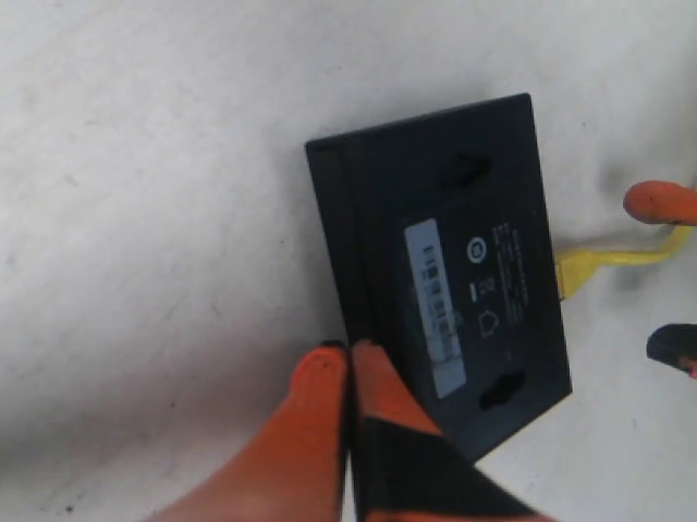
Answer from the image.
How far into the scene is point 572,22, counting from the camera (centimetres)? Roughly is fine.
18
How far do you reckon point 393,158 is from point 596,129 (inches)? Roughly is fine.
4
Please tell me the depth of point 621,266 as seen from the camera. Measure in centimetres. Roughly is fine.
21
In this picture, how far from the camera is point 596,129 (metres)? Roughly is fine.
0.19
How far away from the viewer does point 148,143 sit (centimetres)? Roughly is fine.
11
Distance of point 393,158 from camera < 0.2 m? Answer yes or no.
yes
